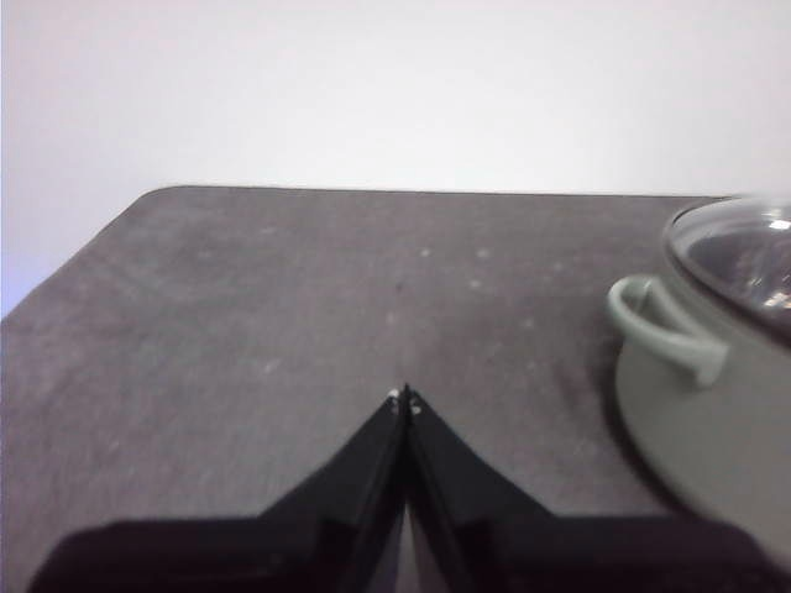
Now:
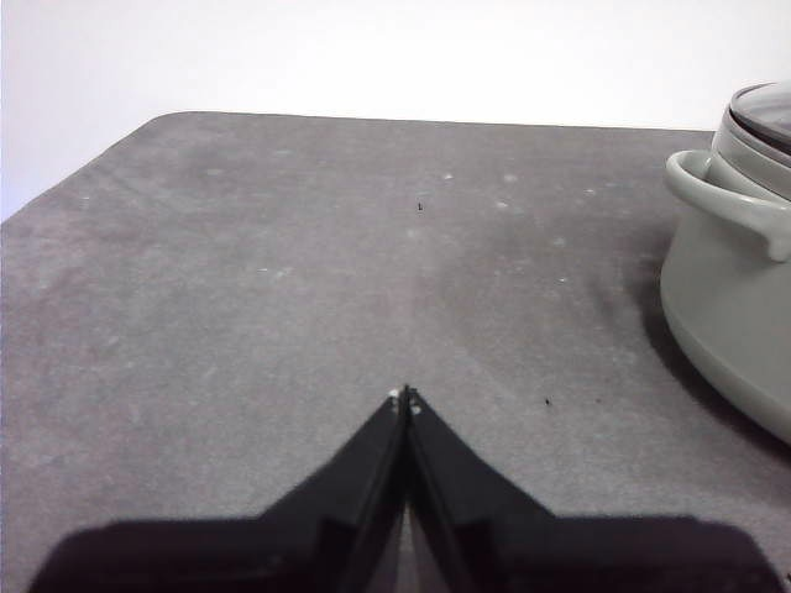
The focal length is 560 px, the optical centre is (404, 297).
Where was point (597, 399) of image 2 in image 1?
[560, 493]
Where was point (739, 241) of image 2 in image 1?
[674, 363]
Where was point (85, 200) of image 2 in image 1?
[82, 291]
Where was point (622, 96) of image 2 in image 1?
[586, 167]
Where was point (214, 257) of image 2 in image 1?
[207, 350]
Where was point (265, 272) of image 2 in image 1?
[255, 365]
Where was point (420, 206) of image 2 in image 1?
[399, 288]
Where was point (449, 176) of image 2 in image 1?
[426, 252]
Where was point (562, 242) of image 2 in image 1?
[531, 324]
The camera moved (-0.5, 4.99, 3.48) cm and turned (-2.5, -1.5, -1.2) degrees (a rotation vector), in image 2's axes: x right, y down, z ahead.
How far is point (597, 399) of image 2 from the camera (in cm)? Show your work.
In image 1: (560, 493)
Lens distortion: small
Corrected for the turn = (560, 493) rotated by (2.5, 1.5, 1.2) degrees = (570, 471)
Shift in y = 471 − 399 = 72 px
Pixels from centre = 471 − 297 = 174 px
Depth = (focal length × move down − pixels from centre × move ahead) / shift = (560 × 4.99 − 174 × 3.48) / 72 = (2794.4 − 605.52) / 72 = 2188.88 / 72 = 30.4 cm
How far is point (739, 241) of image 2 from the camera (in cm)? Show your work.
In image 1: (674, 363)
Lens distortion: small
Corrected for the turn = (674, 363) rotated by (2.5, 1.5, 1.2) degrees = (690, 345)
Shift in y = 345 − 241 = 104 px
Pixels from centre = 345 − 297 = 48 px
Depth = (focal length × move down − pixels from centre × move ahead) / shift = (560 × 4.99 − 48 × 3.48) / 104 = (2794.4 − 167.04) / 104 = 2627.36 / 104 = 25.3 cm
